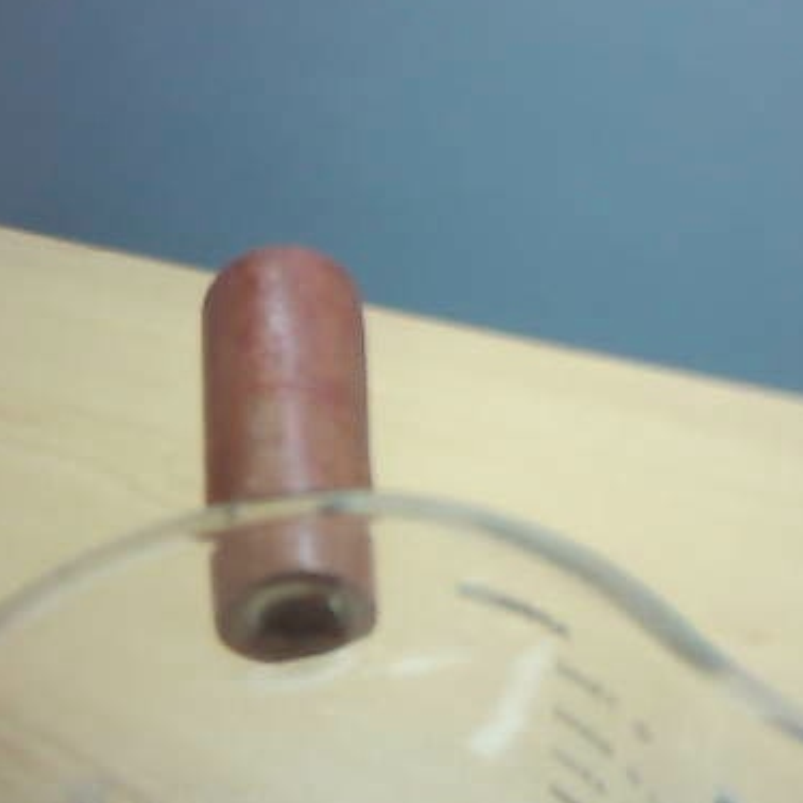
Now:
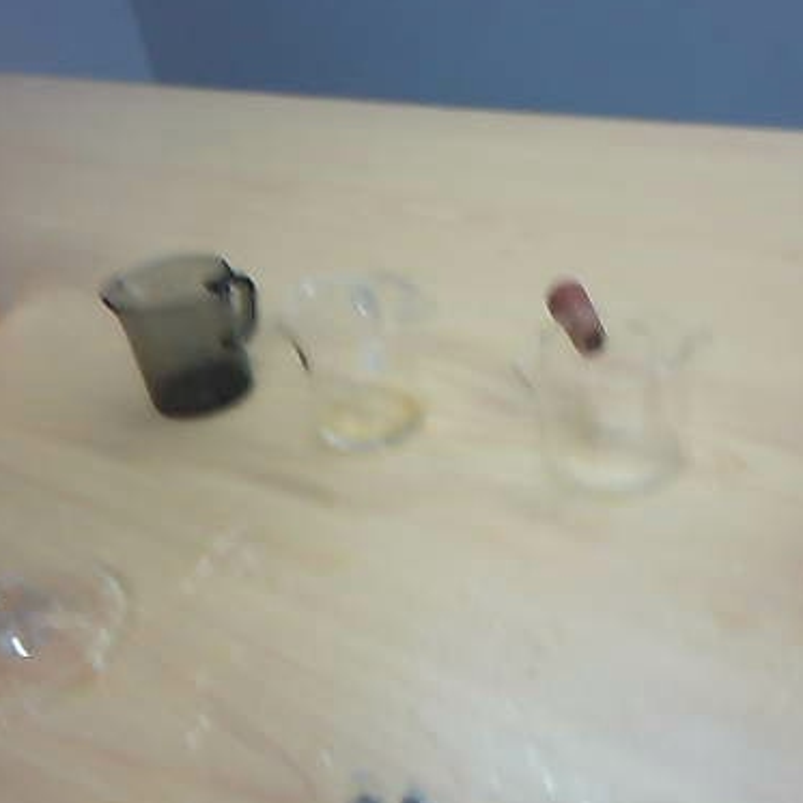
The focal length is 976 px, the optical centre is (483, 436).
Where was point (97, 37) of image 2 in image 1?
out of view
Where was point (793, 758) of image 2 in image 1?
out of view
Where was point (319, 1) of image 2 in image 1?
[147, 77]
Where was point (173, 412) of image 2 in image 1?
out of view
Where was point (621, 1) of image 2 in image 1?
[481, 119]
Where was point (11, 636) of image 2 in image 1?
out of view
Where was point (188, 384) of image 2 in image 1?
out of view
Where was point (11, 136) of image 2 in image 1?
out of view
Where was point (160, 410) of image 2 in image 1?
out of view
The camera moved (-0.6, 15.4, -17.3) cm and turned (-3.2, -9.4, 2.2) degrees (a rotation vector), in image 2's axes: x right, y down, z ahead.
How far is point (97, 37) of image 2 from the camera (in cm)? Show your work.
Same point in image 1: out of view, so can't triangulate
Depth by eye ~ 235.6 cm
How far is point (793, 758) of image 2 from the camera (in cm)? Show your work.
Same point in image 1: out of view, so can't triangulate
Depth by eye ~ 28.3 cm
